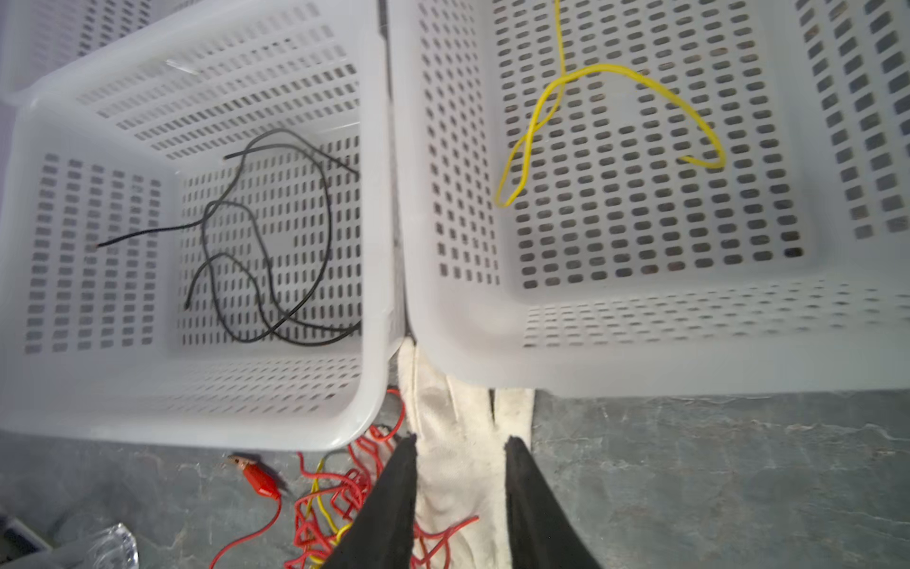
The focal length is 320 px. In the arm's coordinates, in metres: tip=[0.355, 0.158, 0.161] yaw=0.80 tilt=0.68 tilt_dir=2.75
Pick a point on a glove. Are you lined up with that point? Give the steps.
Glove: at (458, 423)
Spot straight below the gripper: (514, 378)
Error right in the image ≈ -0.041 m
Error up in the image ≈ -0.031 m
Image right, in the arm's axes = (cos(yaw), sin(yaw)) = (cos(0.80), sin(0.80)) = (0.697, 0.717)
Image up, in the arm's axes = (-sin(yaw), cos(yaw)) = (-0.717, 0.697)
Move = error right × image right + error up × image up = -0.041 × (0.697, 0.717) + (-0.031) × (-0.717, 0.697) = (-0.006, -0.051) m
Goal = tip + move = (0.355, 0.158) + (-0.006, -0.051) = (0.349, 0.107) m
Length of the move = √((-0.006)² + (-0.051)²) = 0.051 m
Lined up (within 0.02 m)? 0.051 ≥ 0.02, so no
